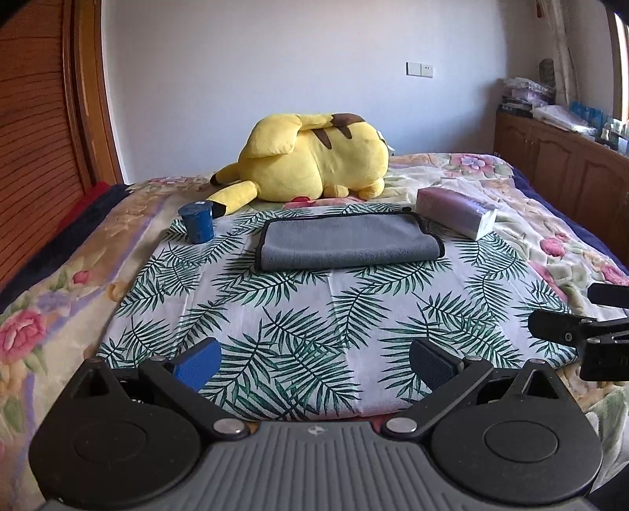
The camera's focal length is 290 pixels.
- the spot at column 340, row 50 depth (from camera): 1269 mm
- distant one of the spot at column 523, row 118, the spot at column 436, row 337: The spot at column 523, row 118
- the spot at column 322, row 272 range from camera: 420 mm
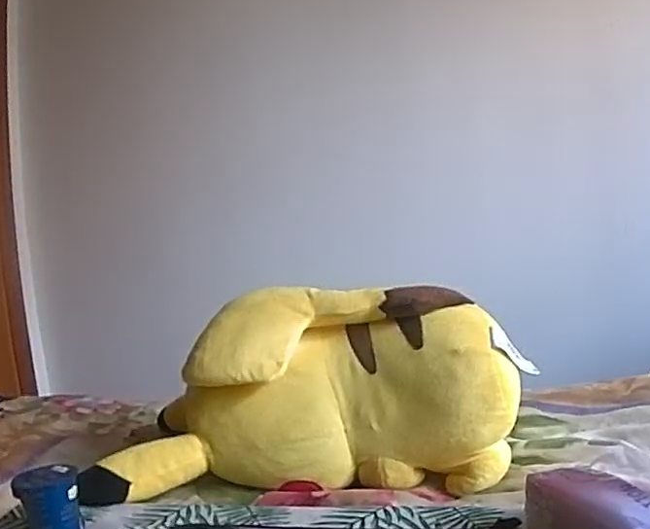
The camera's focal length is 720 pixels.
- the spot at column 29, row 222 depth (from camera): 2051 mm
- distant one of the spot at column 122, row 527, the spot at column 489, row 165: The spot at column 489, row 165
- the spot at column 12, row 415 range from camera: 1017 mm
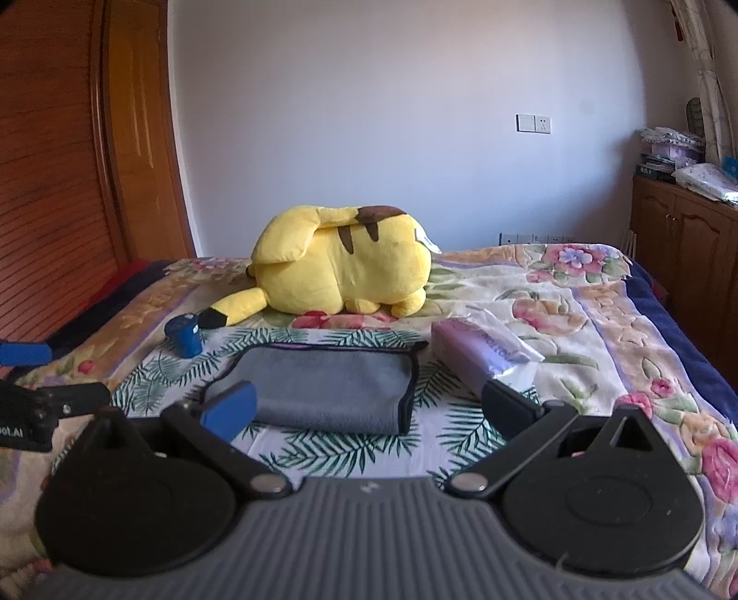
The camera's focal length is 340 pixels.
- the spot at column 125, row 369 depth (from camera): 542 mm
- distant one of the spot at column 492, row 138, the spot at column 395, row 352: The spot at column 492, row 138
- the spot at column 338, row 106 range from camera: 1430 mm
